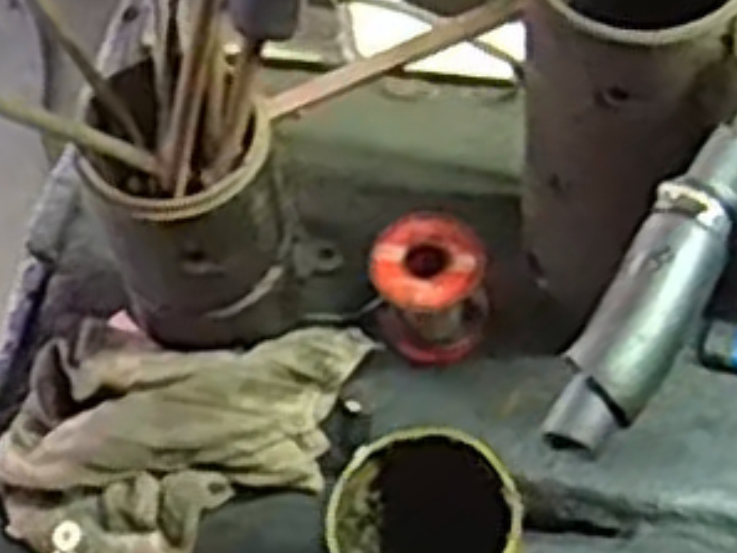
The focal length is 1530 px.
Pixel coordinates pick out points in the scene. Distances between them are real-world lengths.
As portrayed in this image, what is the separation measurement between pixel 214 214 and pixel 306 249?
0.536 ft

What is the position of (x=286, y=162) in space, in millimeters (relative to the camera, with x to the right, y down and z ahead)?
(-45, -63, 844)

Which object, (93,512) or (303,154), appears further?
(303,154)

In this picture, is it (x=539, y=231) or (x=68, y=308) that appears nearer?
(x=539, y=231)

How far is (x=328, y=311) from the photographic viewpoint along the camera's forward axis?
0.798 meters

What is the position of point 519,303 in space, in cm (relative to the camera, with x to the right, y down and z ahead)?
(7.6, 1.4, 76.8)

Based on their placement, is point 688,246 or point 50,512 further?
point 50,512

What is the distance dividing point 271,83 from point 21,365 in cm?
20.3

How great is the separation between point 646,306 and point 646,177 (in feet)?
0.491

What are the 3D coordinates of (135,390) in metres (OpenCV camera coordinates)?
(-0.107, 0.052, 0.712)

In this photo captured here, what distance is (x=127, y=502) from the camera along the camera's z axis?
2.346ft

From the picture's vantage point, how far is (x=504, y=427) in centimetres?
74.5

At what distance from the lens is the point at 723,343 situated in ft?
2.461

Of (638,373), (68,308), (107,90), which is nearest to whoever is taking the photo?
(638,373)

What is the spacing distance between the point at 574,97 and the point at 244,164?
0.137 m

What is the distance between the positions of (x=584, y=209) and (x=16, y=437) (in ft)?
0.963

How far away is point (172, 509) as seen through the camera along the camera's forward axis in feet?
2.338

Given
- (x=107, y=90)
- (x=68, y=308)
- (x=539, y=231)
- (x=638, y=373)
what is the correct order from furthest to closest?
(x=68, y=308), (x=539, y=231), (x=107, y=90), (x=638, y=373)

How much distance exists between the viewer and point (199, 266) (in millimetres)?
657

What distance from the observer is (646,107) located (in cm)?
59.6

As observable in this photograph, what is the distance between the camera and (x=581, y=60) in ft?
1.966

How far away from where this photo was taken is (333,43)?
863mm

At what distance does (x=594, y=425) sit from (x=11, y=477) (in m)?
0.344
